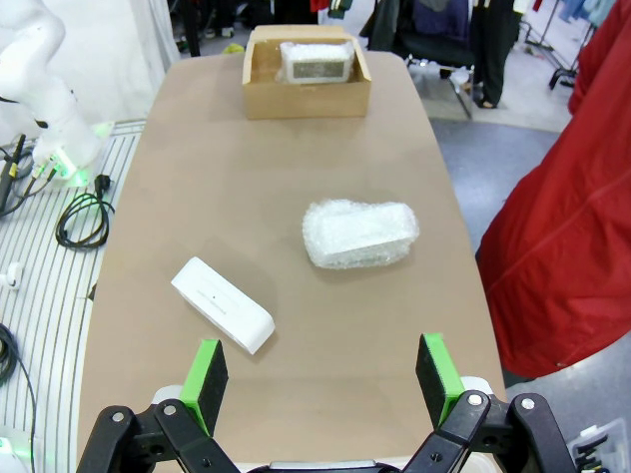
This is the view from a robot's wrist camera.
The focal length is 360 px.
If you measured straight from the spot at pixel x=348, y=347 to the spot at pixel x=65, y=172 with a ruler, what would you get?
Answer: 794 mm.
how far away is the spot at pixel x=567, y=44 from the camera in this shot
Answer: 3011 mm.
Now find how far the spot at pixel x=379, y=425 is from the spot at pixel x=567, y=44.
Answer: 4539 mm.
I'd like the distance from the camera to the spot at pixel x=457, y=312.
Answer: 491 mm.
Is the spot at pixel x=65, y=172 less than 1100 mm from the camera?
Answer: Yes.
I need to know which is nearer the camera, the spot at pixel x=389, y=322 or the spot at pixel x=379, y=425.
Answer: The spot at pixel x=379, y=425.
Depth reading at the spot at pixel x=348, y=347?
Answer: 464 mm.
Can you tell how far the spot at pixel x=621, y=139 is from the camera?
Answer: 329 mm.
